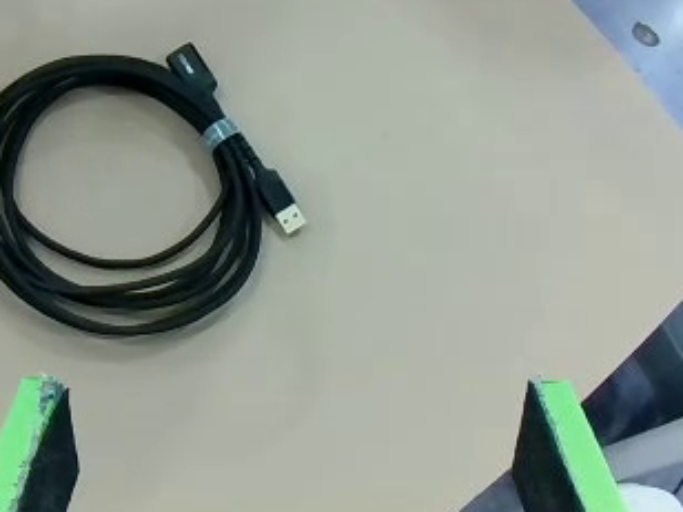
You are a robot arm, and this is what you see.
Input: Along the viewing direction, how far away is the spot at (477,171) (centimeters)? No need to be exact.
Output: I'd say 47 cm.
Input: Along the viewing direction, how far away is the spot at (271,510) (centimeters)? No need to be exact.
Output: I'd say 36 cm.
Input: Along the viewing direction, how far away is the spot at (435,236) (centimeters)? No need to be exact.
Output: I'd say 44 cm.
